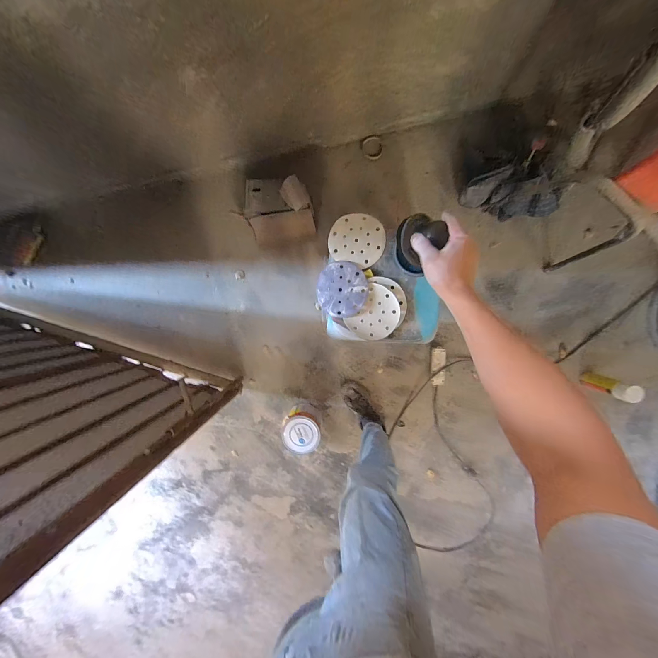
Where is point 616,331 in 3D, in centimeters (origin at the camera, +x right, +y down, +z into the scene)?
(117.4, 0.9, 115.7)

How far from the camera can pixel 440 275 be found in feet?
1.427

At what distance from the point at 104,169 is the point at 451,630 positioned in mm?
2398

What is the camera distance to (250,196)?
42.87 inches

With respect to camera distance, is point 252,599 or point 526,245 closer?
point 526,245

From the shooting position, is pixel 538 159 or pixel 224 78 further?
pixel 538 159

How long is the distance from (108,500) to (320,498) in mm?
990

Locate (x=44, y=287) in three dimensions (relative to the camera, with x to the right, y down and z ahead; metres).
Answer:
(-1.301, -0.190, 1.295)

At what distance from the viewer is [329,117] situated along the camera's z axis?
100.6cm

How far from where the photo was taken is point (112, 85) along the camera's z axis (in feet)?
2.331

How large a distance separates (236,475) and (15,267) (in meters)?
1.371

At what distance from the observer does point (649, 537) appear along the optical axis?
0.181m

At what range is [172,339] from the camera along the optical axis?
1.284 meters

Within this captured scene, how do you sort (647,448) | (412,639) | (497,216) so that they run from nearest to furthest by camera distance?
(412,639)
(497,216)
(647,448)

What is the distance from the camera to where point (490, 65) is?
0.931 m

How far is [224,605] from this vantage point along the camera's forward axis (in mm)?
1379

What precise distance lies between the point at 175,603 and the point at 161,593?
0.280 feet

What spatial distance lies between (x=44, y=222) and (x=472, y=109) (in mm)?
1709

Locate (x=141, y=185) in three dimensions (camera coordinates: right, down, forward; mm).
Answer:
(-725, -554, 1092)

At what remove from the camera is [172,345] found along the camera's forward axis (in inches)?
50.62

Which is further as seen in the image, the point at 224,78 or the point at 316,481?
the point at 316,481

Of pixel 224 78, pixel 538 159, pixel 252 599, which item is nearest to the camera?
pixel 224 78

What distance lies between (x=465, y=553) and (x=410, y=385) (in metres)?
0.856
